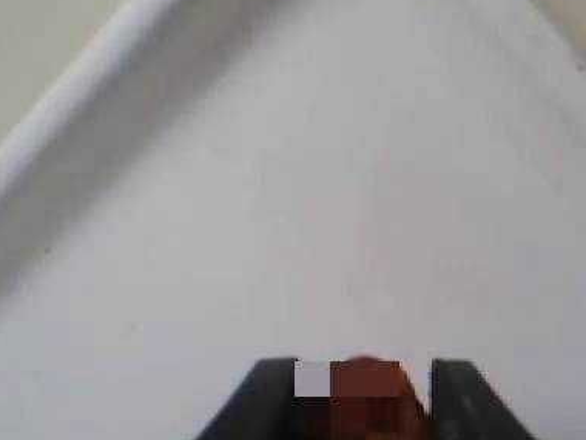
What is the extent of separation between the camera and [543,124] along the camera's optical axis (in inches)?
5.45

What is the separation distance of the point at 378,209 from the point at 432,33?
3.6 centimetres

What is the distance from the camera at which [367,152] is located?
0.149 metres

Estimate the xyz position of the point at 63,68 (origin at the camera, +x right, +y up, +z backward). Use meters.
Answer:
(-0.046, 0.031, -0.160)

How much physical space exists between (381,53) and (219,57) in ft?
0.106

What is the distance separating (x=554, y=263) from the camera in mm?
146

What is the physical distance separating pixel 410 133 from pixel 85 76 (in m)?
0.067

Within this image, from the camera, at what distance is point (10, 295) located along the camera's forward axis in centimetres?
18.2

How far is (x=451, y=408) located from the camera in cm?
9.7

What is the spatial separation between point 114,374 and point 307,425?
85 millimetres

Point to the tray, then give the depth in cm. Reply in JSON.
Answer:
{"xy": [336, 108], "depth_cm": 14.8}

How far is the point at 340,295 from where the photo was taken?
16.0 cm

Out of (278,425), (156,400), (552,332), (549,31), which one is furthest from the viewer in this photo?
(156,400)

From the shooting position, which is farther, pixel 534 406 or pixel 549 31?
pixel 534 406

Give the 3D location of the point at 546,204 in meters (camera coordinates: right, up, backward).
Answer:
(0.049, 0.003, -0.143)

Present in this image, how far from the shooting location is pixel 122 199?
0.167m

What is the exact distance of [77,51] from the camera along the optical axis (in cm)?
15.8

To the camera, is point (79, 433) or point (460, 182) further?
point (79, 433)
